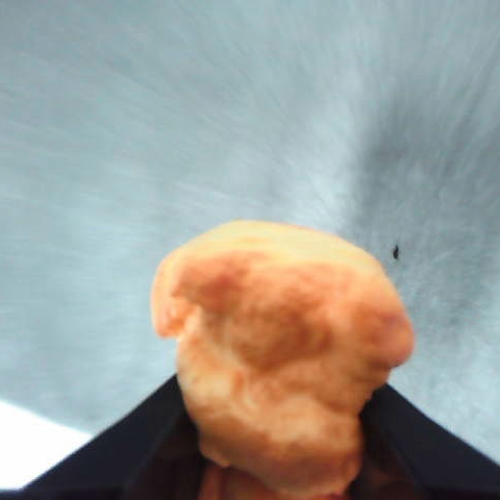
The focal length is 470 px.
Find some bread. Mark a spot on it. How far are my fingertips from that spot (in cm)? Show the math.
Where the fingertips would meet: pixel (275, 361), depth ≈ 12.3 cm
Bread: pixel (282, 365), depth ≈ 7.9 cm
Forward = object depth − fingertip depth = 7.9 − 12.3 = -4.4 cm
Right of the fingertips ≈ 0.1 cm
Down from the fingertips ≈ -1.0 cm
Distance = √(forward² + right² + down²) = √((-4.4)² + 0.1² + (-1.0)²) = 4.5 cm
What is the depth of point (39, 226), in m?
0.234
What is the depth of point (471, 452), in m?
0.074
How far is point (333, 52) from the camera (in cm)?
18.2
